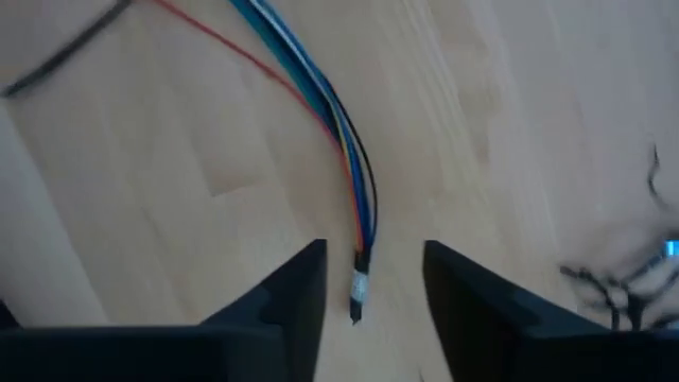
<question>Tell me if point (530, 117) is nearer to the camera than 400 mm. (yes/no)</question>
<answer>Yes.</answer>
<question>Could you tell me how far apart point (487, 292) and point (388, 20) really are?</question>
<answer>Best guess: 199 mm.</answer>
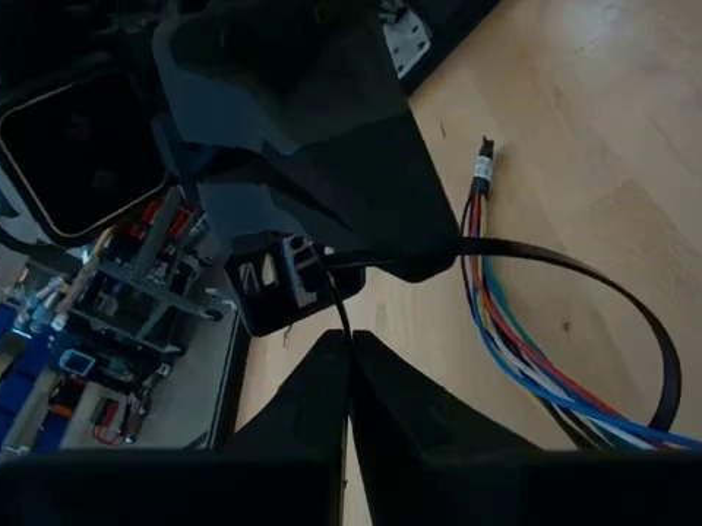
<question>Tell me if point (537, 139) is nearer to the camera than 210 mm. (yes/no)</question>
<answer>No.</answer>
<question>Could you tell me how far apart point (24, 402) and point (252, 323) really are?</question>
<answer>Best guess: 4864 mm.</answer>
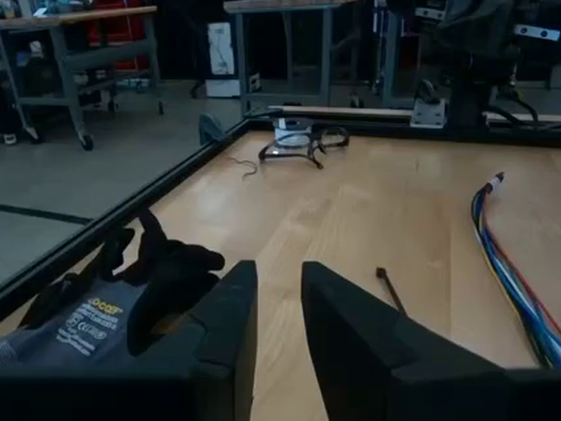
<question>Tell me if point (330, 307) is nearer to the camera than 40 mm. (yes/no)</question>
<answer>No.</answer>
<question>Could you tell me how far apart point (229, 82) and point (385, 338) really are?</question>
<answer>Best guess: 4772 mm.</answer>
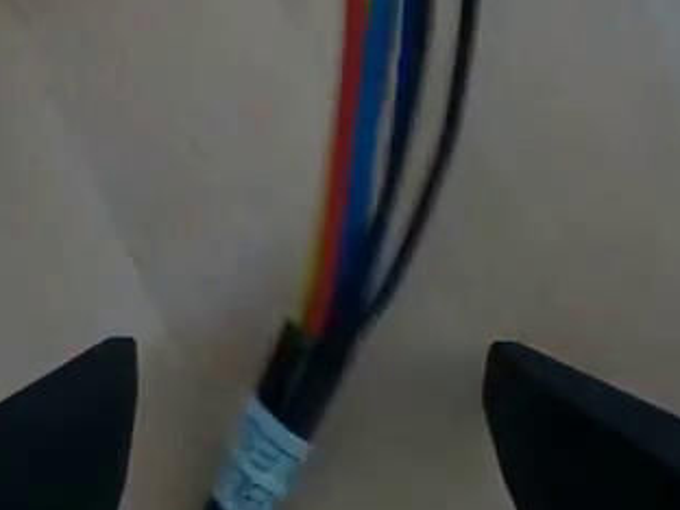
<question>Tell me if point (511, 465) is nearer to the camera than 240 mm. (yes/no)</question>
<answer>Yes.</answer>
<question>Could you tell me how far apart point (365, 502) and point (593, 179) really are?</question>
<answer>Best guess: 67 mm.</answer>
